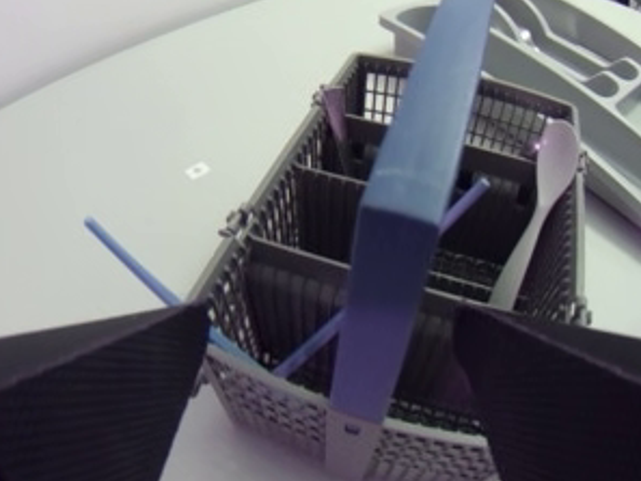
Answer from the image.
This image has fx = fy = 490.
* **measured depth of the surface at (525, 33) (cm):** 53
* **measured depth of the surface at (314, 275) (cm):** 22
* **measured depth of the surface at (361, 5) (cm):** 61
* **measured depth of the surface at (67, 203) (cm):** 38
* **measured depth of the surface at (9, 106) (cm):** 47
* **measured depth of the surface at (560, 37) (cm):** 52
